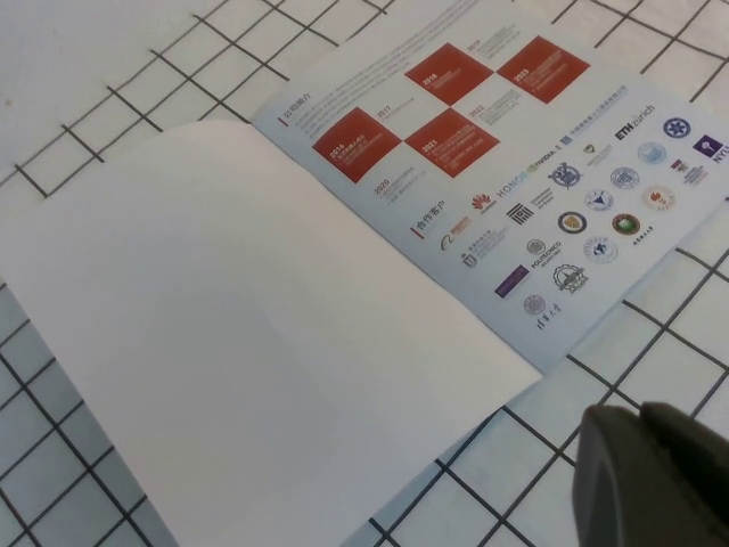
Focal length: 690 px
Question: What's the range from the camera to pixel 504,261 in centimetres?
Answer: 44.3

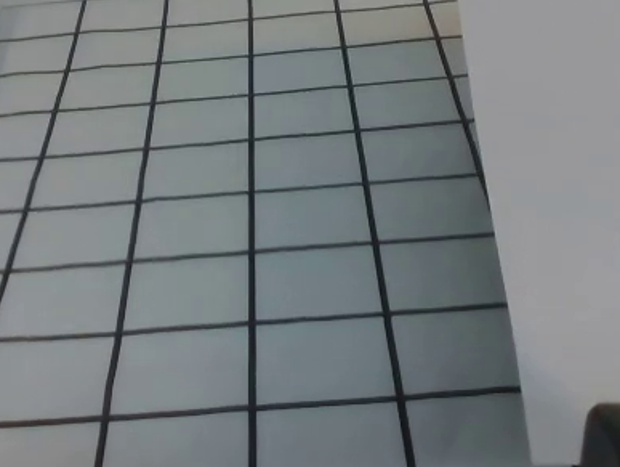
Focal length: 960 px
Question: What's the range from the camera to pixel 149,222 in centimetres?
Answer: 41.6

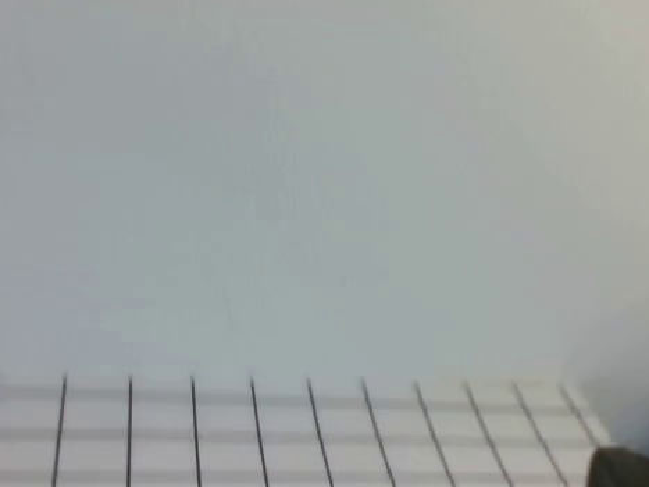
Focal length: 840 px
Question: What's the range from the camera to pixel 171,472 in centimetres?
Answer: 58.9

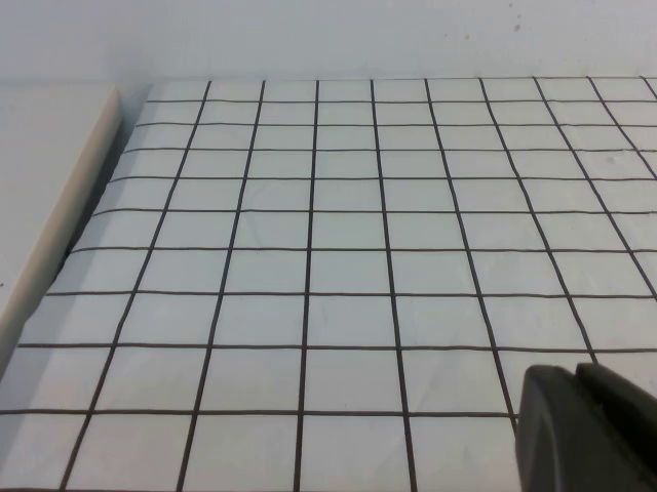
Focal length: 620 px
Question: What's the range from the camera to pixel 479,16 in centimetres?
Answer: 54.2

